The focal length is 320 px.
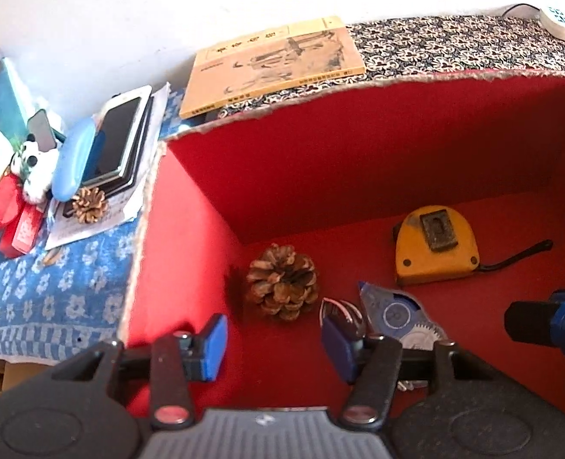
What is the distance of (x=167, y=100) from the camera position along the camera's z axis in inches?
18.19

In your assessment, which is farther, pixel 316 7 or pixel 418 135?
pixel 316 7

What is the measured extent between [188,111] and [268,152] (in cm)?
26.6

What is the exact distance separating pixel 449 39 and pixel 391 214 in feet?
1.07

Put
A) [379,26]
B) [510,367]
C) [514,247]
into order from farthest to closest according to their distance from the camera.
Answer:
[379,26] > [514,247] > [510,367]

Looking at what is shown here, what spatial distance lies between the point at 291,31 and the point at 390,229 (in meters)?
0.37

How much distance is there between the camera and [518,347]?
6.46 inches

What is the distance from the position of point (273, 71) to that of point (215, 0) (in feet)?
0.58

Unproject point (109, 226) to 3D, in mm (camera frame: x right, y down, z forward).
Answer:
(-211, -5, 355)

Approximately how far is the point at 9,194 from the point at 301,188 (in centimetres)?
48.7

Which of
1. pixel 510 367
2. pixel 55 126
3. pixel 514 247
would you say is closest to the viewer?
pixel 510 367

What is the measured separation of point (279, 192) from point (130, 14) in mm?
450

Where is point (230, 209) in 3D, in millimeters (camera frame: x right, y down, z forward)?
(-37, -14, 225)

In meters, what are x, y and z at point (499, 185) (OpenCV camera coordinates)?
(0.168, -0.035, 0.206)

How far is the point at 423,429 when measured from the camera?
0.05 meters

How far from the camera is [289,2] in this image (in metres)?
0.41

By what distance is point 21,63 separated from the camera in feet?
1.35

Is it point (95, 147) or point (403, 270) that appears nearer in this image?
point (403, 270)

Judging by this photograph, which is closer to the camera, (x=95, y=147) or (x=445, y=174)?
(x=445, y=174)

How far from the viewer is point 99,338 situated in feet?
0.91

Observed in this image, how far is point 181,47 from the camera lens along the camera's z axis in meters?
0.47

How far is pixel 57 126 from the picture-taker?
0.52 meters

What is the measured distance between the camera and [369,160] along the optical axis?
7.46 inches
